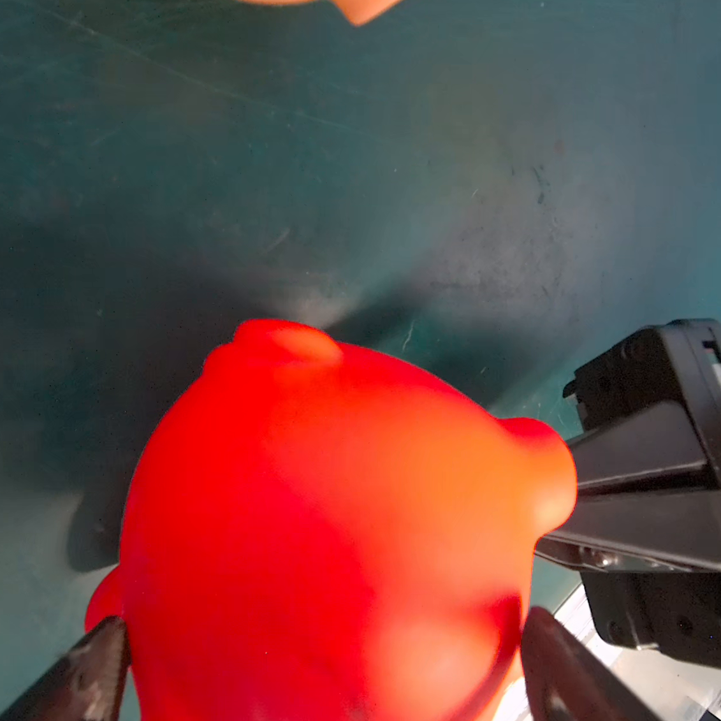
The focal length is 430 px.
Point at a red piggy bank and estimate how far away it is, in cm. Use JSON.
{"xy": [340, 507], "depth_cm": 8.2}
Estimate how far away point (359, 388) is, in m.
0.092
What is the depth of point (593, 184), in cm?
21.3
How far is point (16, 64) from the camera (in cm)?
10.2
